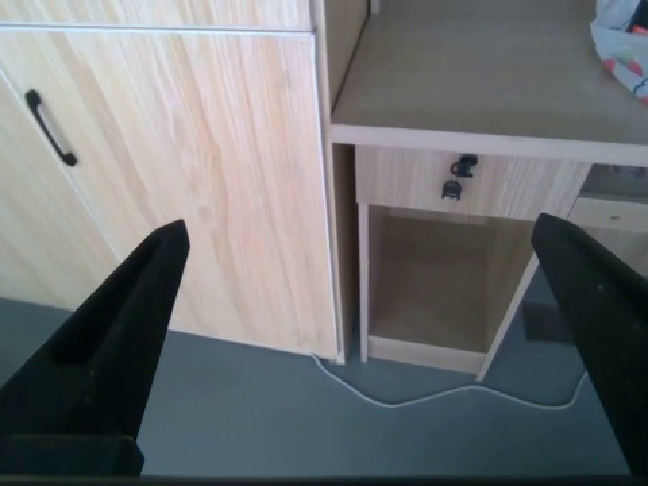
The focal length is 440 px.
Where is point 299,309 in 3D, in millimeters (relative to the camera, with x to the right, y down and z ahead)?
(-45, 126, 835)

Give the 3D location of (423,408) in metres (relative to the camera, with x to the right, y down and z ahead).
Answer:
(0.216, 0.358, 0.956)

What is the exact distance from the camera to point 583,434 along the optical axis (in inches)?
35.96

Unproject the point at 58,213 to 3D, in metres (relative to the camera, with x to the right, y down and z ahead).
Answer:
(-0.457, -0.050, 0.761)

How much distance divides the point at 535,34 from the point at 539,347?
691mm

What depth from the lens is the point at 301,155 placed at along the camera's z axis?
1.857 feet

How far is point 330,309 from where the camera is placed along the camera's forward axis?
32.12 inches

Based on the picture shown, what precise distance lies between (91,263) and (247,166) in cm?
47.2

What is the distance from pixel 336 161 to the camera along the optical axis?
1.927ft

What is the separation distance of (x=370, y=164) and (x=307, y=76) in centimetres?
14.1

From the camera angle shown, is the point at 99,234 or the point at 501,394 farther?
the point at 501,394

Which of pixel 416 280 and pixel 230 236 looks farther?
pixel 416 280

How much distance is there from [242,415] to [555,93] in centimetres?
82.4

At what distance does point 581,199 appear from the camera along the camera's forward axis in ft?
1.82

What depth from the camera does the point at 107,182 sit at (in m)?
0.68

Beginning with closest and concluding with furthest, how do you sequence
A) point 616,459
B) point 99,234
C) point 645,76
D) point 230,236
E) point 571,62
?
point 645,76 → point 571,62 → point 230,236 → point 99,234 → point 616,459

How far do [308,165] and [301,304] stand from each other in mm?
323

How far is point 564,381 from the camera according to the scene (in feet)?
3.20

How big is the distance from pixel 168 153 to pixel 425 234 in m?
0.67

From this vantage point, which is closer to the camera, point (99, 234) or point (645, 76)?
point (645, 76)

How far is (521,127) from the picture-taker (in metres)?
0.50

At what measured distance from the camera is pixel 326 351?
0.94 m

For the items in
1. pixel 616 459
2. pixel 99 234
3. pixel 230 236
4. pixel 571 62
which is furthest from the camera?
pixel 616 459
